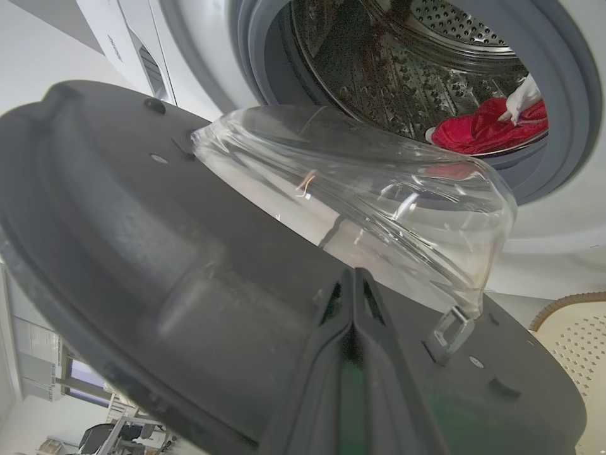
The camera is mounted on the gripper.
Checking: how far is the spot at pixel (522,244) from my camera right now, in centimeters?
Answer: Looking through the camera, the spot at pixel (522,244) is about 34.4 cm away.
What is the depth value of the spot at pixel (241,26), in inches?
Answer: The spot at pixel (241,26) lies at roughly 9.8 in from the camera.
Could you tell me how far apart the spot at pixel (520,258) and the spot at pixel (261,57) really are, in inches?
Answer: As the crow flies, the spot at pixel (520,258) to the spot at pixel (261,57) is 15.4 in.
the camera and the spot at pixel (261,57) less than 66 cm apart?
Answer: yes
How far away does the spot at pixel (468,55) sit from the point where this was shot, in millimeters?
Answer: The spot at pixel (468,55) sits 438 mm from the camera.
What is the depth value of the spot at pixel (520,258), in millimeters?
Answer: The range from the camera to the spot at pixel (520,258) is 377 mm.
